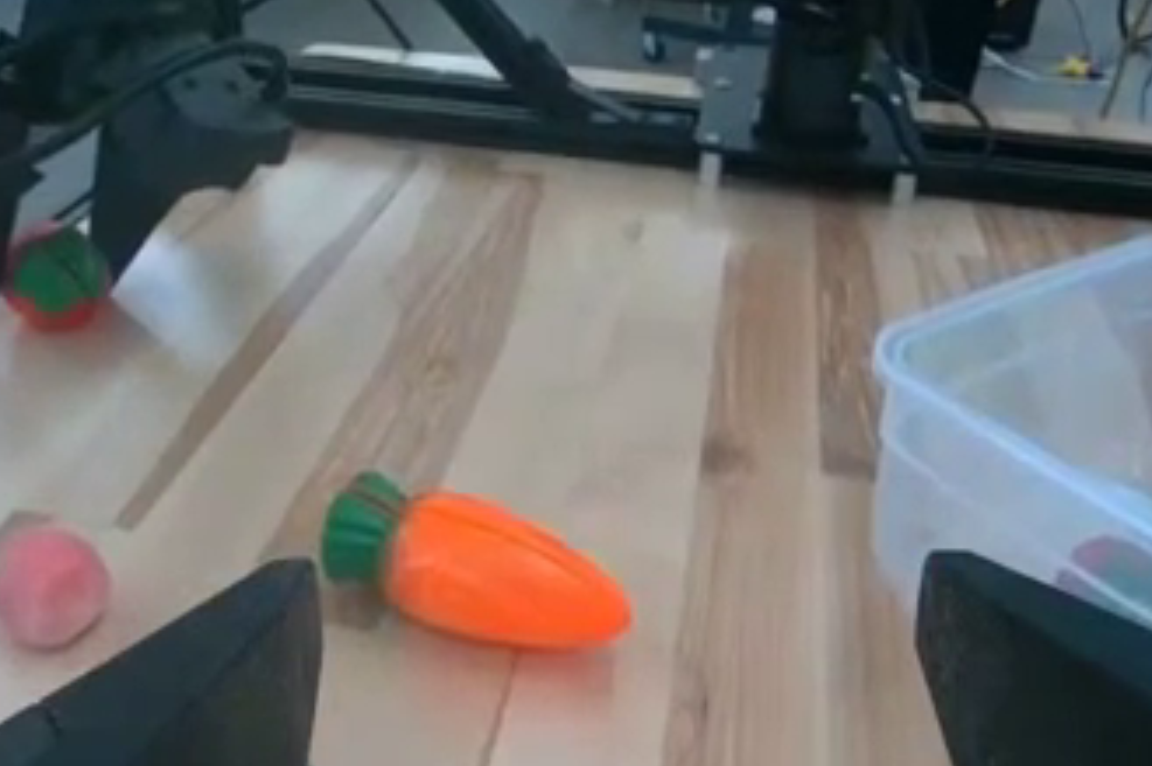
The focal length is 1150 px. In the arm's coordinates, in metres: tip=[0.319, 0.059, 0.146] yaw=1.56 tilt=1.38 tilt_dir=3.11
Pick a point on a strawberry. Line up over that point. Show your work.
Strawberry: pixel (57, 281)
Going straight down, the gripper lands: below the picture
Gap right in the picture ≈ -0.185 m
Gap up in the picture ≈ 0.336 m
Picture right, in the arm's axes = (cos(yaw), sin(yaw)) = (cos(1.56), sin(1.56)) = (0.011, 1.000)
Picture up, in the arm's axes = (-sin(yaw), cos(yaw)) = (-1.000, 0.011)
Move = gap right × picture right + gap up × picture up = -0.185 × (0.011, 1.000) + 0.336 × (-1.000, 0.011) = (-0.338, -0.181) m
Target = tip + move = (0.319, 0.059) + (-0.338, -0.181) = (-0.019, -0.122) m
Distance to move = √((-0.338)² + (-0.181)²) = 0.383 m
Lined up to begin with (within 0.02 m)? 0.383 ≥ 0.02, so no
